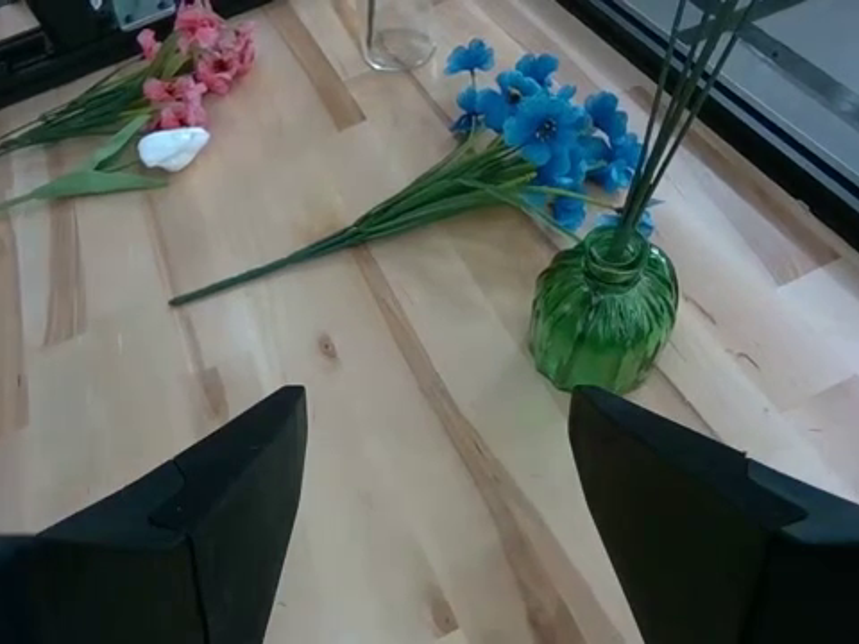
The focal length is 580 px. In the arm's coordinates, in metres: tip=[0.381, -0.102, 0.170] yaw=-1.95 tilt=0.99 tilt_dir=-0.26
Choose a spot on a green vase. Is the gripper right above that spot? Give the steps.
Green vase: at (602, 312)
Going straight down, the gripper lands at: (491, 589)
Error right in the image ≈ 0.058 m
Error up in the image ≈ 0.097 m
Image right, in the arm's axes = (cos(yaw), sin(yaw)) = (cos(-1.95), sin(-1.95)) = (-0.370, -0.929)
Image up, in the arm's axes = (-sin(yaw), cos(yaw)) = (0.929, -0.370)
Move = error right × image right + error up × image up = 0.058 × (-0.370, -0.929) + 0.097 × (0.929, -0.370) = (0.069, -0.090) m
New position = tip + move = (0.381, -0.102) + (0.069, -0.090) = (0.450, -0.192) m
Length of the move = √(0.069² + (-0.090)²) = 0.113 m
Lined up (within 0.02 m)? 0.113 ≥ 0.02, so no
